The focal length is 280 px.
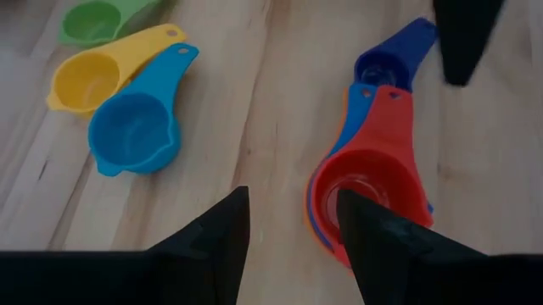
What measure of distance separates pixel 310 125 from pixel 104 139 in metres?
0.189

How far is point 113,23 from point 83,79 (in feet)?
0.232

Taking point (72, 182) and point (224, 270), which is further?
point (72, 182)

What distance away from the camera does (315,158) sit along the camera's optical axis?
10.30 inches

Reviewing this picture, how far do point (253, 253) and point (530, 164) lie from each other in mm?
269

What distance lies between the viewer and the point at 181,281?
0.140 ft

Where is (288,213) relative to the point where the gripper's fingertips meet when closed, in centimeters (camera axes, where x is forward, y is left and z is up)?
(13.9, -0.3, -3.3)

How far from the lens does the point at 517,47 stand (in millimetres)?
287

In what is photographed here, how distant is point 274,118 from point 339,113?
6.5 centimetres

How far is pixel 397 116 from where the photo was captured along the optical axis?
0.680 ft

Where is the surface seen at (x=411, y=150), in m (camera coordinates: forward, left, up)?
(0.193, -0.097, 0.003)

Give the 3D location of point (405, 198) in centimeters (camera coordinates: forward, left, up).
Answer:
(19.0, -9.2, -3.0)

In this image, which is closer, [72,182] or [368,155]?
[368,155]

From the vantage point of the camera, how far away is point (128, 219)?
25.0cm

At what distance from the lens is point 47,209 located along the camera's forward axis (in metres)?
0.255

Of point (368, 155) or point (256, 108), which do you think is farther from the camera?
point (256, 108)

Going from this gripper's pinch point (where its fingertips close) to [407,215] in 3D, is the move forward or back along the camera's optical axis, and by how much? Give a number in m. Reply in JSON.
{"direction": "forward", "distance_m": 0.079}

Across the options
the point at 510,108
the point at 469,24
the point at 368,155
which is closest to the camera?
the point at 469,24

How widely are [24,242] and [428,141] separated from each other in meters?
0.386

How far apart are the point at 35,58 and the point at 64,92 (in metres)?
0.090

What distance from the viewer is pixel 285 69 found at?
28.9cm

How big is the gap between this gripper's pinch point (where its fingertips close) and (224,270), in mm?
48

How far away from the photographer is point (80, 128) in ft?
0.910

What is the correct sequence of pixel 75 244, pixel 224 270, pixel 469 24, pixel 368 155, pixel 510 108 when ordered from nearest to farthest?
pixel 224 270
pixel 469 24
pixel 368 155
pixel 75 244
pixel 510 108

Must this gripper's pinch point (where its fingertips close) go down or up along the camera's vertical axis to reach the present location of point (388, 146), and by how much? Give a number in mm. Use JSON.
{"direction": "up", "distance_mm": 25}

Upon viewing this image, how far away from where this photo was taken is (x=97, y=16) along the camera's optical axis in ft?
0.963

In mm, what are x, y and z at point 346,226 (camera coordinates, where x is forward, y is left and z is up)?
(96, -25, -25)
